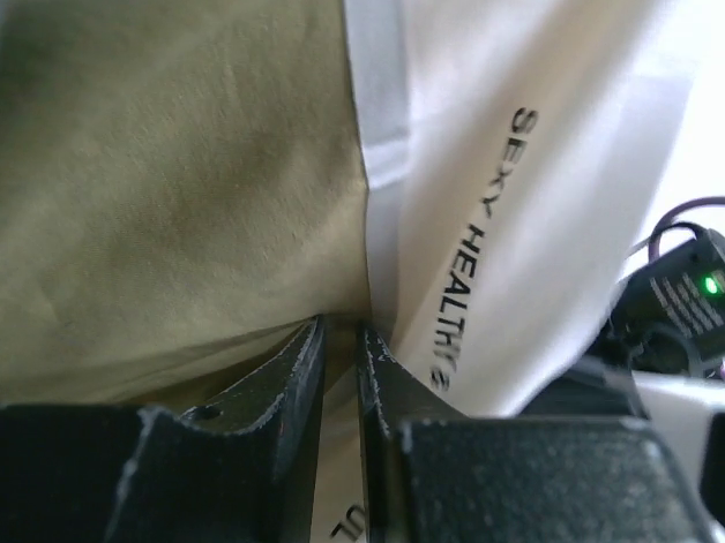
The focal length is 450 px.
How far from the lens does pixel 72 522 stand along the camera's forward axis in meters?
0.030

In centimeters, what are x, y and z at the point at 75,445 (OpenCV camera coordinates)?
(-2.1, 1.3, 3.3)

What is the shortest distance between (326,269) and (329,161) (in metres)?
0.032

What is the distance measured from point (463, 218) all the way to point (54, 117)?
0.106 metres

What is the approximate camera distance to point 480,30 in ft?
0.438

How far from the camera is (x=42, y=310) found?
10.9 cm

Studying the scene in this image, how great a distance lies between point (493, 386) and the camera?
139 mm

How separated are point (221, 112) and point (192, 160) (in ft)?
0.047

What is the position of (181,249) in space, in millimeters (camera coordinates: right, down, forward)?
(-48, -6, 121)

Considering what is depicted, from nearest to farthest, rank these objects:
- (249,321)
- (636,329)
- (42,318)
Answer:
1. (42,318)
2. (249,321)
3. (636,329)

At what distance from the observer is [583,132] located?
13.2cm

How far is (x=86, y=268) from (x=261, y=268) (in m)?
0.044

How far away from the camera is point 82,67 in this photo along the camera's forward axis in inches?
3.95

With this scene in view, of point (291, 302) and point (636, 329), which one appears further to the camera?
point (636, 329)

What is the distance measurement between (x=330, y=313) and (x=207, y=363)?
4.1 cm

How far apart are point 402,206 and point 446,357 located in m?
0.048

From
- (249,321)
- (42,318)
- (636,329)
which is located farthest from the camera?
(636,329)

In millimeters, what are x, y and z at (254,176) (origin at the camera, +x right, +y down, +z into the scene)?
(-29, -26, 123)

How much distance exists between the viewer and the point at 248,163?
0.398 feet

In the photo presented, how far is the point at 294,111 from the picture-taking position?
4.77 inches

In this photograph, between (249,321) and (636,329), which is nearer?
(249,321)

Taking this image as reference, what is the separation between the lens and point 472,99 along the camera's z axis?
13.7 cm

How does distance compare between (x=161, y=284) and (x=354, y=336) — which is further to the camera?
(x=354, y=336)
